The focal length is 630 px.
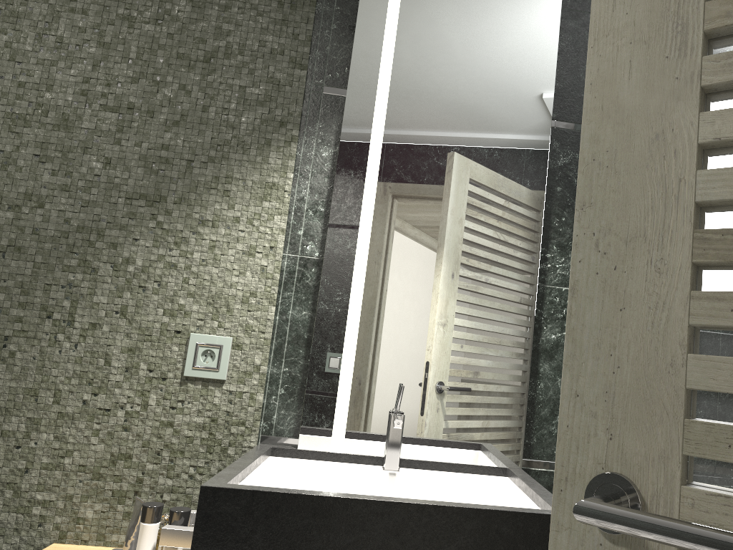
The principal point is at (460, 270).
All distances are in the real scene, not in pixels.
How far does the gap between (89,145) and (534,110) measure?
1408 millimetres

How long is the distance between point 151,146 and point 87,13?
1.58 feet

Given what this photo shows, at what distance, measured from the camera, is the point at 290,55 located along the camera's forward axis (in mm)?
2048

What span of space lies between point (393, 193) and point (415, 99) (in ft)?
1.06

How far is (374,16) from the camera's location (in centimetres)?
206

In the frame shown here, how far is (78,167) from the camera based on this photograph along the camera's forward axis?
1.92 m

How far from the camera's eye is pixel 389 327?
6.31 feet

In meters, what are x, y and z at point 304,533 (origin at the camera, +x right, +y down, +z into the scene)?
(-0.32, 0.54, 1.28)

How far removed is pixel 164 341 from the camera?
188 centimetres

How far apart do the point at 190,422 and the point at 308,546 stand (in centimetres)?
77

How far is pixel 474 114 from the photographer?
80.8 inches

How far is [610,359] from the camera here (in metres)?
0.69

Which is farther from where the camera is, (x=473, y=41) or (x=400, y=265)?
(x=473, y=41)

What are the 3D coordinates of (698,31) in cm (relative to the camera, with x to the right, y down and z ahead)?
(27, -27, 70)

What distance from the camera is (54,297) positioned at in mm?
1861

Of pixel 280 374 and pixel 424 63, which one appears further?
pixel 424 63

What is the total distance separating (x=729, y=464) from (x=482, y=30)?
1790mm

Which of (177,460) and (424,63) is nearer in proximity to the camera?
(177,460)

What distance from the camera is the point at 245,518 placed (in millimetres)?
1272

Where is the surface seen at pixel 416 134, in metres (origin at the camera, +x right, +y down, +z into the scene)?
(-0.14, -0.44, 2.02)

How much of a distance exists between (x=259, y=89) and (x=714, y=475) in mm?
1836
